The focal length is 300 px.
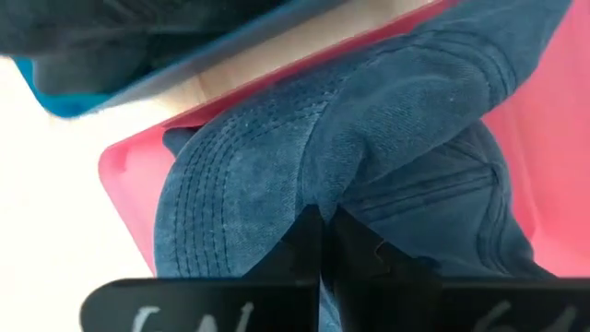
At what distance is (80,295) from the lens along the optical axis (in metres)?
0.315

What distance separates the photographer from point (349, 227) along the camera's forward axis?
0.085 meters

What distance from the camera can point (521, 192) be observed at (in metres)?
0.207

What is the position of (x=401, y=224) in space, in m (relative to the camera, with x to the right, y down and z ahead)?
(0.042, 0.022, 0.119)

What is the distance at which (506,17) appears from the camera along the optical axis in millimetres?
119

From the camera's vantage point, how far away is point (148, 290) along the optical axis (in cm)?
3.5

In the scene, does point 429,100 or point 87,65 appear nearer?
point 429,100

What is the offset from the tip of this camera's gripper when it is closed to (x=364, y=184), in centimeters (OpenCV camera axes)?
(1.5, -1.3, 0.3)

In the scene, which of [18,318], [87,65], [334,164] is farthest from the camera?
[18,318]

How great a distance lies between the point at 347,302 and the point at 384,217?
0.157 feet

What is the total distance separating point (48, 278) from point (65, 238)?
6.1 cm

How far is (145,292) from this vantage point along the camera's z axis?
0.035m

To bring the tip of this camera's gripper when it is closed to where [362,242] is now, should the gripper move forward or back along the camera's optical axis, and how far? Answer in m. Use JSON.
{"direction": "back", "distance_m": 0.035}

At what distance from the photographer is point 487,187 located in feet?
0.426

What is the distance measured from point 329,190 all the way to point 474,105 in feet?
0.229

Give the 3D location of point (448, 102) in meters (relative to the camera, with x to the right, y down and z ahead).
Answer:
(0.056, -0.024, 0.110)

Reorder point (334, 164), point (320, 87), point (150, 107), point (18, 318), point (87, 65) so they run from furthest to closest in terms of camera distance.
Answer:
point (18, 318)
point (150, 107)
point (87, 65)
point (320, 87)
point (334, 164)

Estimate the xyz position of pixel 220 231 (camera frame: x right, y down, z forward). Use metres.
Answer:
(-0.030, 0.024, 0.115)

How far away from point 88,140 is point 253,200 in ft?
0.734

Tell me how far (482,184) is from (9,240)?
0.423 metres

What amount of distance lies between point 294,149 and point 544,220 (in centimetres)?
20.8

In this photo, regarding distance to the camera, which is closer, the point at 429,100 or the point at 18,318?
the point at 429,100

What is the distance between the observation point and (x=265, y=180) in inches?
4.44

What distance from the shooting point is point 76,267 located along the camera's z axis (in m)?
0.304

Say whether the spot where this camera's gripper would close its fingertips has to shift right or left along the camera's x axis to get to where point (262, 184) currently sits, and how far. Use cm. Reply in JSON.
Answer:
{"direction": "left", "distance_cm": 2.3}

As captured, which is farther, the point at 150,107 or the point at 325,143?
the point at 150,107

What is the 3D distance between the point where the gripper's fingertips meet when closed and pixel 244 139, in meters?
0.045
